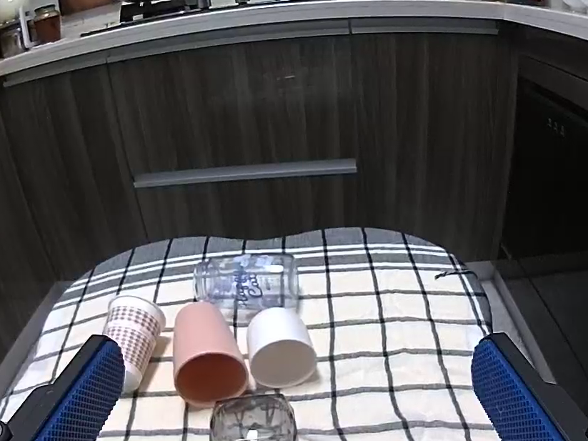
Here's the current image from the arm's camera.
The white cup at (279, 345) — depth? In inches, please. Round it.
16 in
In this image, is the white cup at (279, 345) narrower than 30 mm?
no
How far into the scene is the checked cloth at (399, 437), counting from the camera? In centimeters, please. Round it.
36 cm
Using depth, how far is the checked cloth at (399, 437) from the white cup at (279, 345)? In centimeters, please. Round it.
14 cm
